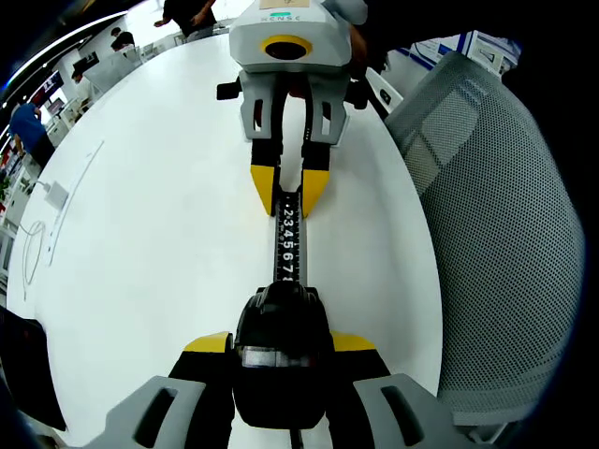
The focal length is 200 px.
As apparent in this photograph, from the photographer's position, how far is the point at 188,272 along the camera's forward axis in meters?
0.166

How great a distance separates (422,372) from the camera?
126mm

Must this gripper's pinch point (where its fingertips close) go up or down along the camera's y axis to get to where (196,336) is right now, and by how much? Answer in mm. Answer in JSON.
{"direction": "down", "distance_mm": 27}

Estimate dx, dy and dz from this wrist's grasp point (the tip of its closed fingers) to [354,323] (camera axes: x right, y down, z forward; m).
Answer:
(0.051, 0.013, 0.034)

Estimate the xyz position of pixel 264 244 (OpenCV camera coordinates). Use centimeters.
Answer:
(-2.2, 0.7, 17.7)

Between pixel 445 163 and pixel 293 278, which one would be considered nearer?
pixel 293 278

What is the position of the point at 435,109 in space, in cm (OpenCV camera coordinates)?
(22.2, -19.3, 19.3)

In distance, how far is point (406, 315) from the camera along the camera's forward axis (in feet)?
0.492

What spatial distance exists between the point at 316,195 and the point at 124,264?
0.718 feet

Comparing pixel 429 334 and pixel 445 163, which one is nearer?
pixel 429 334

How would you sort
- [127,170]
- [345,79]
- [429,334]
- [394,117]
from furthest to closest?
[394,117], [127,170], [429,334], [345,79]

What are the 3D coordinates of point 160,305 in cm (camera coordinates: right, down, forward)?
(-12.2, 6.5, 15.2)

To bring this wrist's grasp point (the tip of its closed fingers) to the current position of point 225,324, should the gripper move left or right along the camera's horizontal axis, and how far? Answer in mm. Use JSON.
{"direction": "left", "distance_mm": 57}

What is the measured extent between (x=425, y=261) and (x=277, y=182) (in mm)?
169

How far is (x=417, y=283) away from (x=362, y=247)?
0.069m

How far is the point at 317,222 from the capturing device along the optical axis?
0.609 ft

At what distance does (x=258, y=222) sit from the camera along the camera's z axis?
0.185 m

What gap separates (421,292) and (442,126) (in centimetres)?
23.1

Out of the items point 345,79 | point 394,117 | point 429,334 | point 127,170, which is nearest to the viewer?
point 345,79

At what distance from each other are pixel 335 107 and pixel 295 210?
0.099m

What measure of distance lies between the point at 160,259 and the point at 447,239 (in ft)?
1.058

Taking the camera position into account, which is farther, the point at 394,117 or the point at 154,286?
the point at 394,117

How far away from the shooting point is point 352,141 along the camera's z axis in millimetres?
234

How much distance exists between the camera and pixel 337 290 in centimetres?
16.1

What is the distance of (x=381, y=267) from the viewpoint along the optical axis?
169 mm

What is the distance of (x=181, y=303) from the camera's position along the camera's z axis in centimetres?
15.4

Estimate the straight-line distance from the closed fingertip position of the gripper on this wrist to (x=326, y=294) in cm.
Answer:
5.3
